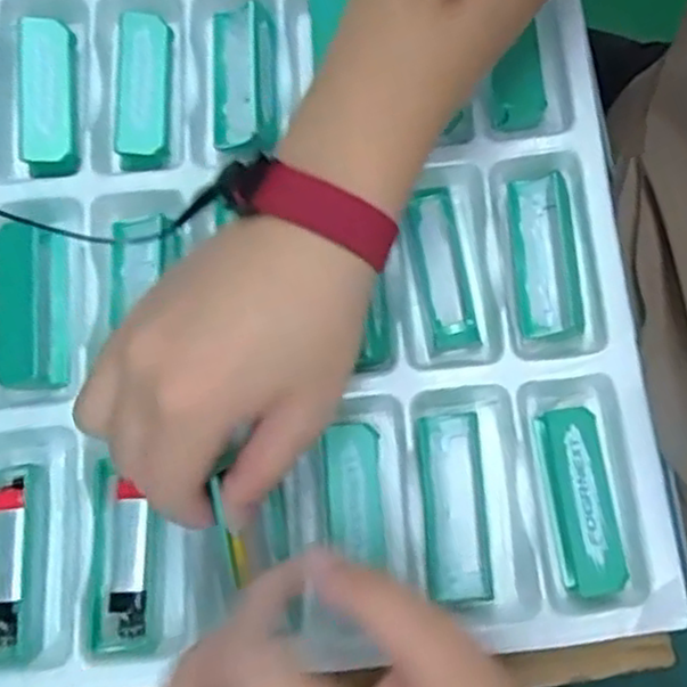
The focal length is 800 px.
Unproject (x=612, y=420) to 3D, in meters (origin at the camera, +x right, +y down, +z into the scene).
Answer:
(0.126, 0.036, 0.368)

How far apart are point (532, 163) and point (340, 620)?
23.1cm

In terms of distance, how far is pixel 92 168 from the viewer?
0.40 m

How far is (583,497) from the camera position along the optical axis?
0.35 metres

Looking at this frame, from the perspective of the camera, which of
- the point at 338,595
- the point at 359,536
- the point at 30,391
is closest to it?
the point at 338,595

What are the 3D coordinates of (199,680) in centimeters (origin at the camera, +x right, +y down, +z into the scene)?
(-4.4, 10.5, 27.0)

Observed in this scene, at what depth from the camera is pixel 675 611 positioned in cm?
33.7

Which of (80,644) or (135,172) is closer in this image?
(80,644)

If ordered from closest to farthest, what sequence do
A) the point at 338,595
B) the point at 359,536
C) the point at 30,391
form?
the point at 338,595 → the point at 359,536 → the point at 30,391

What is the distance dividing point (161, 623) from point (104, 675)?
0.03 meters

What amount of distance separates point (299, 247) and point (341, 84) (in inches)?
2.83

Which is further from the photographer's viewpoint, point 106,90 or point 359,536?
point 106,90

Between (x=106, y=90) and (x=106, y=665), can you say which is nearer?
(x=106, y=665)

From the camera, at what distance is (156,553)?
0.38 metres

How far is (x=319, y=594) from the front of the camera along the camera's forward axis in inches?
11.36

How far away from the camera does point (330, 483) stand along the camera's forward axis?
360 millimetres

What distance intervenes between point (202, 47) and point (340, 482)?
0.24 meters

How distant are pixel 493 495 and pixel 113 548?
0.17 meters

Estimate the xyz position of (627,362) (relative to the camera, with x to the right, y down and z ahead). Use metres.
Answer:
(0.131, 0.009, 0.361)

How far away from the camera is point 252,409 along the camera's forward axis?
0.29m

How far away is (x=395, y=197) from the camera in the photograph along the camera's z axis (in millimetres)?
306

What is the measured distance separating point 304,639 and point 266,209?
0.492 ft

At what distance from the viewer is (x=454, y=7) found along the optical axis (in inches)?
11.76
